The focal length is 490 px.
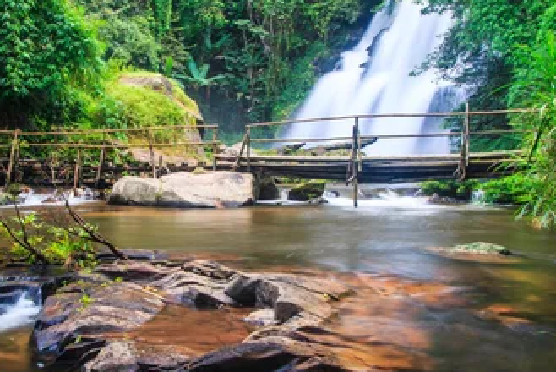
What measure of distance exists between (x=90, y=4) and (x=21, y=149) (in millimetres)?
8319

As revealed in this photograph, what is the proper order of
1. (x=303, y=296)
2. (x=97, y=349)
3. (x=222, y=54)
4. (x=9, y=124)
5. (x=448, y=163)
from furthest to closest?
(x=222, y=54) → (x=9, y=124) → (x=448, y=163) → (x=303, y=296) → (x=97, y=349)

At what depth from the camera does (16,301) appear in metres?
3.27

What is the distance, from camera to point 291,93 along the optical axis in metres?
21.9

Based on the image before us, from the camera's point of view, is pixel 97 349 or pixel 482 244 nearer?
pixel 97 349

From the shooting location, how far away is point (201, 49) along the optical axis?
910 inches

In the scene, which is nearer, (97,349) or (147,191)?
(97,349)

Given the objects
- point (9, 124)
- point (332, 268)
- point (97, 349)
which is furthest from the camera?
point (9, 124)

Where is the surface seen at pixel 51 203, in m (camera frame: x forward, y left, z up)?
(9.02, 4.40, -0.34)

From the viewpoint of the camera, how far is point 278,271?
4.23 m

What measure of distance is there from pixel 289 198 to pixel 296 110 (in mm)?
10431

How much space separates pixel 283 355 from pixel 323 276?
1829 mm

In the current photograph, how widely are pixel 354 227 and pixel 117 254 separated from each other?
3.75 metres

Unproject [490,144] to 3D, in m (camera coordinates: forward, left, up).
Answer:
(13.58, -5.46, 1.09)

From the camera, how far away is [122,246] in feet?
17.3

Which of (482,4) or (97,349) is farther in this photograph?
(482,4)

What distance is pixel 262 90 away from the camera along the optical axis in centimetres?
2268

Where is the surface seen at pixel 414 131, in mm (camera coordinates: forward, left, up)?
(16192, -4250, 1758)

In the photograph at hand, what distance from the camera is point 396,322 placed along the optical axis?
9.90ft

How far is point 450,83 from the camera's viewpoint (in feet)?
51.2

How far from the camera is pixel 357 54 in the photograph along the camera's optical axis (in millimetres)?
20343

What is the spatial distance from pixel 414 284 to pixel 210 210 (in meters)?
5.45

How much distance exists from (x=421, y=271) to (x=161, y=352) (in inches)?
105
